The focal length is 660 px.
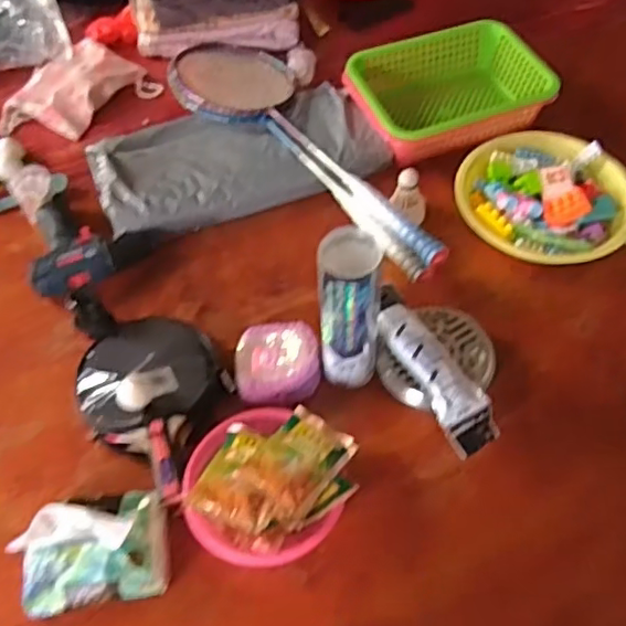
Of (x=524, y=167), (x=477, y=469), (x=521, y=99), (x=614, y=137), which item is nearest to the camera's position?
(x=477, y=469)

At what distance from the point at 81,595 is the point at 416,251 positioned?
55.2 cm

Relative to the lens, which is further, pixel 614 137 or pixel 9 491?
pixel 614 137

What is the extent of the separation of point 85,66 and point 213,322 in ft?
1.896

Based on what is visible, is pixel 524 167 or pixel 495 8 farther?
pixel 495 8

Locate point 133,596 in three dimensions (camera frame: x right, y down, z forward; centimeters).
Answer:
(-18.0, 28.5, 68.1)

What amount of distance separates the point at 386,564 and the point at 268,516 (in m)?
0.137

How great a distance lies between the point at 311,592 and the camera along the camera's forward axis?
2.284 ft

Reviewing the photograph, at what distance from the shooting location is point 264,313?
0.939m

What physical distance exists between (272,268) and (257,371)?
0.198m

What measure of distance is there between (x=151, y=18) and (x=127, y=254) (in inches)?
20.05

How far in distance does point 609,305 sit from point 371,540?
0.453 meters

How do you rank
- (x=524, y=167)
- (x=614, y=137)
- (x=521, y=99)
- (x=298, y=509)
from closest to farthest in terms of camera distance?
(x=298, y=509) → (x=524, y=167) → (x=521, y=99) → (x=614, y=137)

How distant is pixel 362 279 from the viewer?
0.661 meters

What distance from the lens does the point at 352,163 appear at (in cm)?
101.9

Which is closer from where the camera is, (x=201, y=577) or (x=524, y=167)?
(x=201, y=577)

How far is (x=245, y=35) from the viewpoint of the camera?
1.237m

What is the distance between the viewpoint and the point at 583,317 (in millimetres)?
879

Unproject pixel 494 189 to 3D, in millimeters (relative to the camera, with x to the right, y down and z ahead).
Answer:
(260, -177, 938)

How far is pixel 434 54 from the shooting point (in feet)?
3.614

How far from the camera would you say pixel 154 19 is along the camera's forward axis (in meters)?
1.201

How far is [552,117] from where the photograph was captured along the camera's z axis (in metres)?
1.289

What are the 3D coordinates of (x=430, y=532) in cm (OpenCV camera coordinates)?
(12.8, 23.9, 71.8)
